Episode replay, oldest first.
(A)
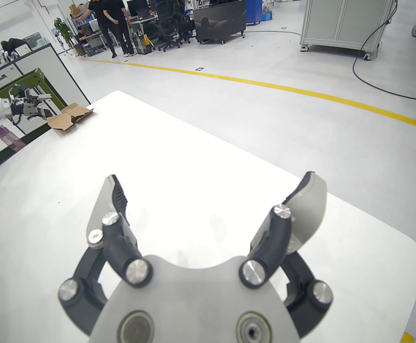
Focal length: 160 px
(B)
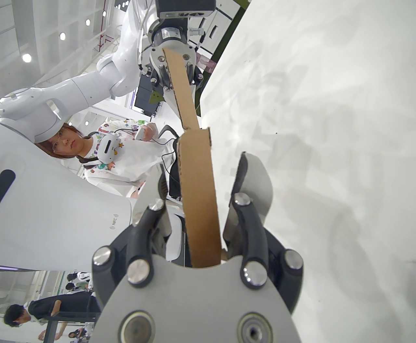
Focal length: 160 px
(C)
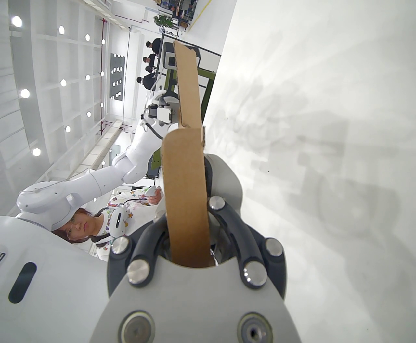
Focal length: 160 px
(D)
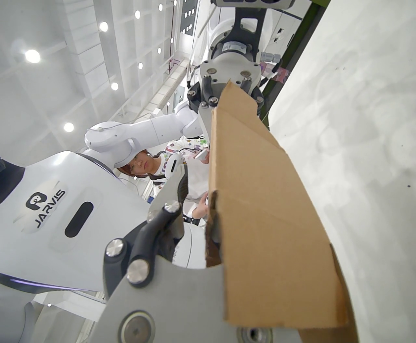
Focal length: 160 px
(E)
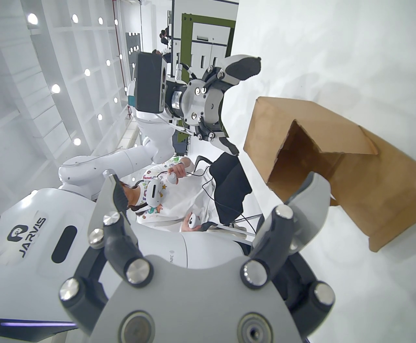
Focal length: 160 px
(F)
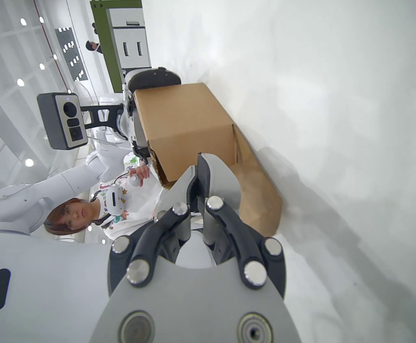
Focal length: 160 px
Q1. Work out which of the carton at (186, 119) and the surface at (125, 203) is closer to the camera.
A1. The carton at (186, 119) is nearer the lens.

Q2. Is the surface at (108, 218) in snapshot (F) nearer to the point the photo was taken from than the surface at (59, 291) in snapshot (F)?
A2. no

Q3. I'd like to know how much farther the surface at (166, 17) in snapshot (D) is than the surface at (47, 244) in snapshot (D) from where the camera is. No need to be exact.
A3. Estimated 512 cm.

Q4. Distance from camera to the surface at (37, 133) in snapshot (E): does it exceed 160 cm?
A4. yes

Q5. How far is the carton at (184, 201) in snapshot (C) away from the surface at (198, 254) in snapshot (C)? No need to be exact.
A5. ~3 cm

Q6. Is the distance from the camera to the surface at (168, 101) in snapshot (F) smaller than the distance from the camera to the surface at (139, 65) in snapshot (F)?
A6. yes

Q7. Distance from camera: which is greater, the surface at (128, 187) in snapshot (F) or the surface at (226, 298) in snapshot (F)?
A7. The surface at (128, 187) in snapshot (F) is further.

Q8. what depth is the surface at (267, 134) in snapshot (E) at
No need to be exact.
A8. Around 17 cm.

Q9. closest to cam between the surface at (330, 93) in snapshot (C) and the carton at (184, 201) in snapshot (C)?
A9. The carton at (184, 201) in snapshot (C) is closer to the camera.

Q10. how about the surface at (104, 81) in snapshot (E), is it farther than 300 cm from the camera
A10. yes

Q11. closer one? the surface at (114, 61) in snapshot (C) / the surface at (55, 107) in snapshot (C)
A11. The surface at (55, 107) in snapshot (C) is the nearer one.

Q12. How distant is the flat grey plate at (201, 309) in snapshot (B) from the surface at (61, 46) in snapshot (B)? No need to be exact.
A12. Looks like 665 cm.

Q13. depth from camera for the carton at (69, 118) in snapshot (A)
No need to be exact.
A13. It's 56 cm away.

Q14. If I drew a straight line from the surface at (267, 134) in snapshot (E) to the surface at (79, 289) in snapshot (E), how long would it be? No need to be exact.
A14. It's about 19 cm.

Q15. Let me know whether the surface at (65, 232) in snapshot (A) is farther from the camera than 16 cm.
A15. yes

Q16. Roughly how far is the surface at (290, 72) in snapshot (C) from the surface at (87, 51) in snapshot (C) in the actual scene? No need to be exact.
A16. Approximately 732 cm.

